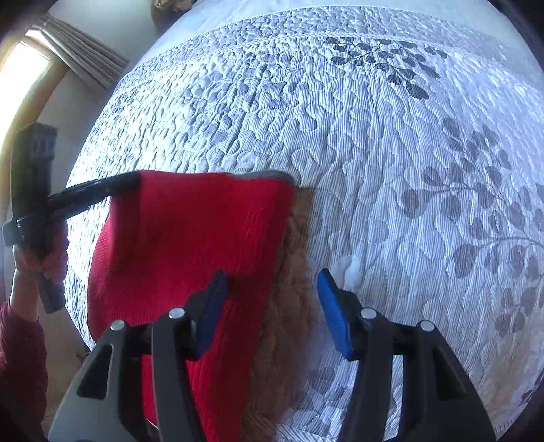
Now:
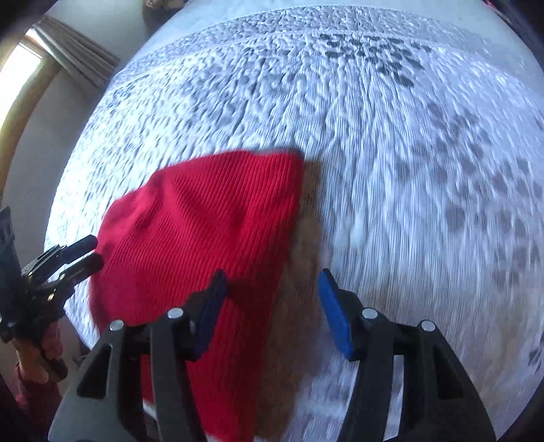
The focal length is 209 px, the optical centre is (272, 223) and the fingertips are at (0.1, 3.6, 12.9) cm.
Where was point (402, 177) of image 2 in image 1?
[410, 210]
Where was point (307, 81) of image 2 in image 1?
[310, 91]
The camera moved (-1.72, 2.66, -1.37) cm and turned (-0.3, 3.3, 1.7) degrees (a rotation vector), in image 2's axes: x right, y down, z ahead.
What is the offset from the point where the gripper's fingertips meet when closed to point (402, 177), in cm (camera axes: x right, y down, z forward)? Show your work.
In image 1: (410, 210)
Lens distortion: too large to triangulate
Estimated depth ≈ 15.8 cm
Right of the camera ≈ 11.7 cm
Down from the camera ≈ -4.1 cm
Offset = (right, down, depth) - fingertips = (11.7, -4.1, 15.8) - (0.1, 3.6, 12.9) = (11.6, -7.7, 2.9) cm
Would closing now pinch that exact spot? no
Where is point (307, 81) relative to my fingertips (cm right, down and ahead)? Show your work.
In image 1: (310, 91)
Lens distortion: too large to triangulate
Estimated depth ≈ 22.2 cm
Right of the camera ≈ 4.5 cm
Down from the camera ≈ -18.4 cm
Offset = (right, down, depth) - fingertips = (4.5, -18.4, 22.2) - (0.1, 3.6, 12.9) = (4.4, -22.0, 9.3) cm
Would closing now pinch that exact spot? no
